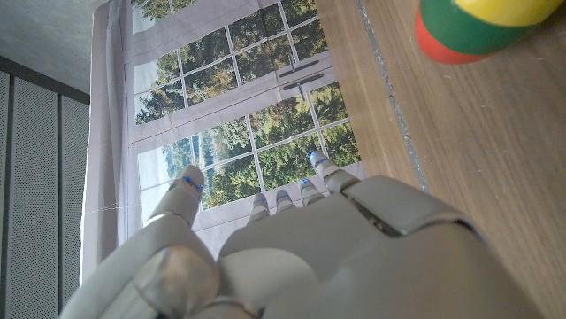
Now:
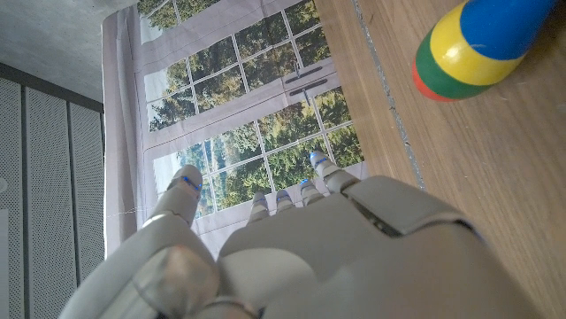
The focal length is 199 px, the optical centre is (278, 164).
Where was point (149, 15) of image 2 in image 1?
[141, 5]
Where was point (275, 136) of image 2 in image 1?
[267, 133]
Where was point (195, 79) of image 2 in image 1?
[185, 71]
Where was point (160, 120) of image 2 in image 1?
[147, 113]
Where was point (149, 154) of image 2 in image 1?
[134, 148]
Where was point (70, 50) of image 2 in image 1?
[62, 41]
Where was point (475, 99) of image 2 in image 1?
[496, 65]
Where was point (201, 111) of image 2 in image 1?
[190, 104]
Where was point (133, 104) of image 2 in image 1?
[120, 95]
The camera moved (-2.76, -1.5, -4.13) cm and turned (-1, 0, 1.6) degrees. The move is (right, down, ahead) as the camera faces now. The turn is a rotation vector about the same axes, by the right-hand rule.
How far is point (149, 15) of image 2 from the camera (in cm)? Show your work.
Match in image 1: (141, 5)
Lens distortion: small, but non-square pixels can throw off triangulation
Estimated depth: about 85.9 cm
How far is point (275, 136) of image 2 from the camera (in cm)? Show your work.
Match in image 1: (267, 133)
Lens distortion: small
Corrected for the turn = (267, 133) rotated by (1, 0, -1.6) degrees = (266, 130)
Disparity in x = 266 - 275 = -9 px, too small to triangulate
Estimated depth: about 64.0 cm
